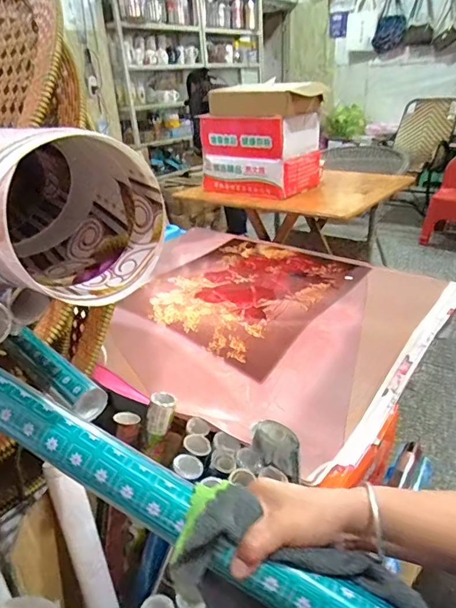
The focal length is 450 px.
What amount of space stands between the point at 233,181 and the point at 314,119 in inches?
14.47

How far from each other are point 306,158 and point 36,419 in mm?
1543

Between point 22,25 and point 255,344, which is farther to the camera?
point 255,344

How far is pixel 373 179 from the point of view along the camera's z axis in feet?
6.755

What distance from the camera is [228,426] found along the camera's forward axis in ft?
2.902

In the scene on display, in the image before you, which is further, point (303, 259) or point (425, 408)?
point (425, 408)

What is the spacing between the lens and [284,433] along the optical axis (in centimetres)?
74.0

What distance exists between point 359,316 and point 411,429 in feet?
2.181

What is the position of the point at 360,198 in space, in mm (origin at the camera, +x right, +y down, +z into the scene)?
(491, -390, 1675)

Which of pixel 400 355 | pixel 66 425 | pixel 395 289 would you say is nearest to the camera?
pixel 66 425

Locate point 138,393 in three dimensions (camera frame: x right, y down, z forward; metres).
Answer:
(-0.193, 0.193, 0.976)

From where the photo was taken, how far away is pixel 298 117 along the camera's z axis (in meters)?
1.557

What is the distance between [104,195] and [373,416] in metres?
0.770

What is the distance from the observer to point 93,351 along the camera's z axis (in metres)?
0.824

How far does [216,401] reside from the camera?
96.5cm

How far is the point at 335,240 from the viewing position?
2.155 meters

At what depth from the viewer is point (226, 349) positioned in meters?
1.064

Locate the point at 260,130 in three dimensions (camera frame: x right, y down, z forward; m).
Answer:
(0.112, -0.606, 1.579)

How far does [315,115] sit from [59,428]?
152.3 centimetres

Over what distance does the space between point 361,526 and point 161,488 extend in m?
0.172

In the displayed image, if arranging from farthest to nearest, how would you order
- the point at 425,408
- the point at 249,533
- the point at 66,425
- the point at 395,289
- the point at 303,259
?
the point at 425,408, the point at 303,259, the point at 395,289, the point at 66,425, the point at 249,533

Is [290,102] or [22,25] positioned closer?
[22,25]

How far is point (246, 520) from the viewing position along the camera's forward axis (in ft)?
1.220
